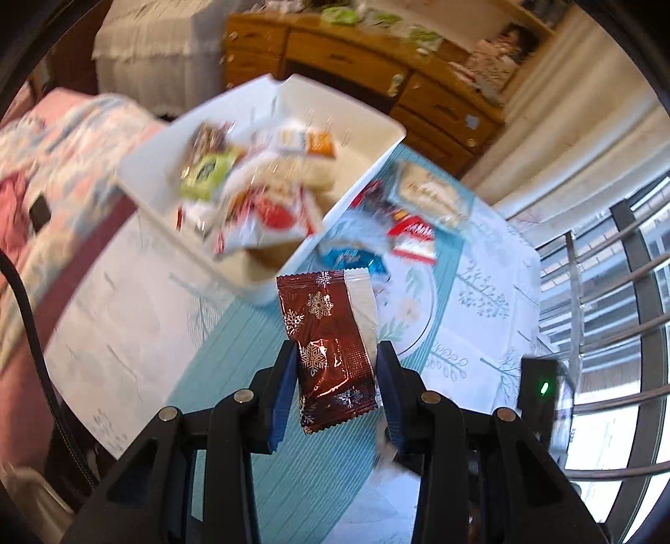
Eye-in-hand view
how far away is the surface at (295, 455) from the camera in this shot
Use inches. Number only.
8.7
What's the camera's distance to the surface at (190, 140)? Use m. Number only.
0.276
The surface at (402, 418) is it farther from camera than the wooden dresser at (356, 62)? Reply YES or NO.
NO
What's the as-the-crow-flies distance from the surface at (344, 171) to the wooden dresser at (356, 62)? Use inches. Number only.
25.9
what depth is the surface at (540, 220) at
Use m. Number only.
0.376
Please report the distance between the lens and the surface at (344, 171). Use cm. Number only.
36.8
